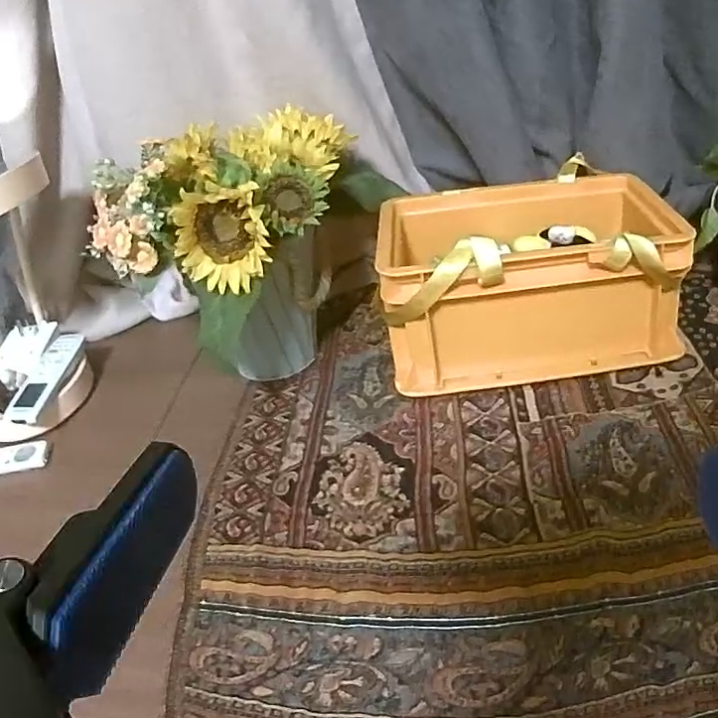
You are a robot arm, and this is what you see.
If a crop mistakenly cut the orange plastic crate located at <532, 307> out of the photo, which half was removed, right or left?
Right.
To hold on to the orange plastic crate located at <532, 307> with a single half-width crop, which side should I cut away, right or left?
Left.
